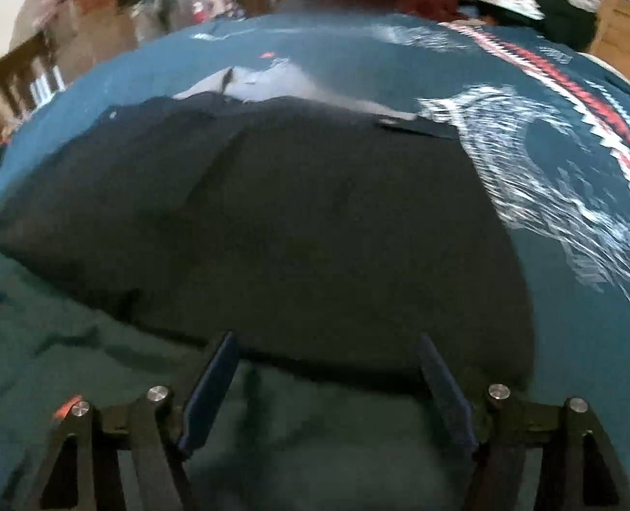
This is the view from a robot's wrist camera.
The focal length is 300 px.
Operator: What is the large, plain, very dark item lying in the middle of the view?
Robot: It is a piece of dark cloth, possibly a folded garment.
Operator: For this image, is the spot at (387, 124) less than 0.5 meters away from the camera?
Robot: yes
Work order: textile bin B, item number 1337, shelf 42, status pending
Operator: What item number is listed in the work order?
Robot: 1337
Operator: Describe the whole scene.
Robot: A dark piece of cloth lies spread out on a blue-green fabric surface with white and red designs at the upper right. Two black gripper fingers reach in from the bottom of the view. The background at the top is cluttered and blurry, with some brown wooden-looking parts.
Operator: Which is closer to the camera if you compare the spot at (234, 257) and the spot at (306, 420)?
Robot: spot at (306, 420)
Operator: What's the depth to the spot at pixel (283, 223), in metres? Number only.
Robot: 0.186
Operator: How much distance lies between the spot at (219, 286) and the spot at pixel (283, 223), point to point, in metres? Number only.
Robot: 0.057
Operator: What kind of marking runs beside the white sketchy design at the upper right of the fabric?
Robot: A red and white stripe with jagged edges
